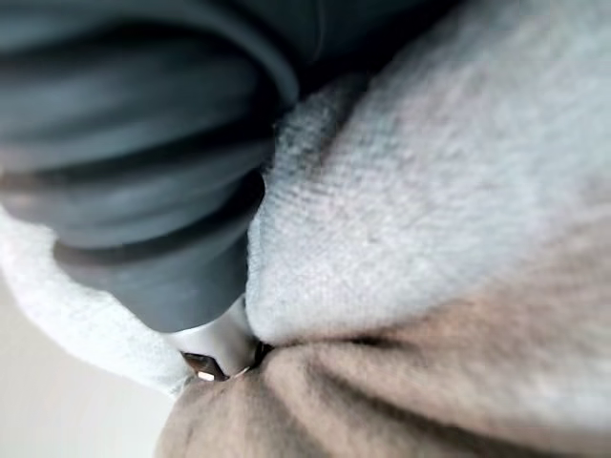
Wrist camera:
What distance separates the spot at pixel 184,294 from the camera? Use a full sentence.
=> The distance from the camera to the spot at pixel 184,294 is 6.8 cm.
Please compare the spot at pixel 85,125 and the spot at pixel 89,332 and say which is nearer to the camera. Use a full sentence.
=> In this photo, of the spot at pixel 85,125 and the spot at pixel 89,332, the one closer to the camera is the spot at pixel 85,125.
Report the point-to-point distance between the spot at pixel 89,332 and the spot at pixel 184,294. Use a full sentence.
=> The estimated distance from the spot at pixel 184,294 to the spot at pixel 89,332 is 4.4 cm.
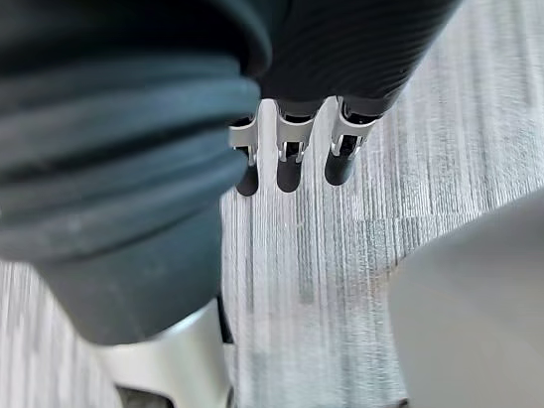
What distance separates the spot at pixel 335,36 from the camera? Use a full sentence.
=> The distance from the camera to the spot at pixel 335,36 is 6.8 cm.
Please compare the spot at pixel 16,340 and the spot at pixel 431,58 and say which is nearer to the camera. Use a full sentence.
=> In this photo, of the spot at pixel 16,340 and the spot at pixel 431,58, the one closer to the camera is the spot at pixel 431,58.
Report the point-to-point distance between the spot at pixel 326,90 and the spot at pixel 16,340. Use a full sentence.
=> The estimated distance from the spot at pixel 16,340 to the spot at pixel 326,90 is 112.8 cm.
